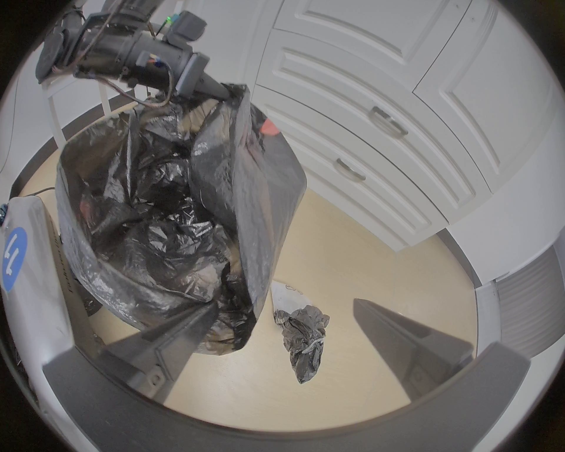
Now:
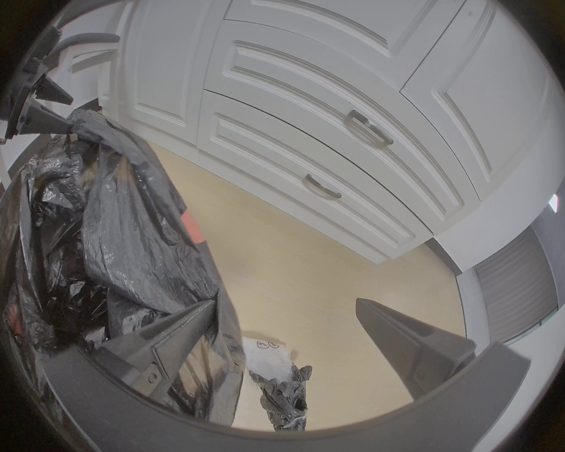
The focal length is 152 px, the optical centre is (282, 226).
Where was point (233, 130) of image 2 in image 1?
[278, 119]
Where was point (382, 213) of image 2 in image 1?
[401, 197]
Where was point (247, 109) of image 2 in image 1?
[292, 103]
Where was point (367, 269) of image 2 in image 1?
[386, 253]
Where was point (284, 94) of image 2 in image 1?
[321, 92]
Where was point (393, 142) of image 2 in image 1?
[408, 133]
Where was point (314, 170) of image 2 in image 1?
[343, 155]
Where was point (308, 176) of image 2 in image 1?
[338, 159]
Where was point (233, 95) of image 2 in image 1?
[280, 91]
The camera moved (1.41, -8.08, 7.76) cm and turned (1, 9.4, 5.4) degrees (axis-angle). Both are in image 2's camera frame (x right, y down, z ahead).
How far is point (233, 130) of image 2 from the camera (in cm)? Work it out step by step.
In image 1: (278, 119)
Lens distortion: too large to triangulate
Depth ≈ 34.5 cm
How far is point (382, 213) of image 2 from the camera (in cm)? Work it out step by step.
In image 1: (401, 197)
Lens distortion: too large to triangulate
Depth ≈ 38.9 cm
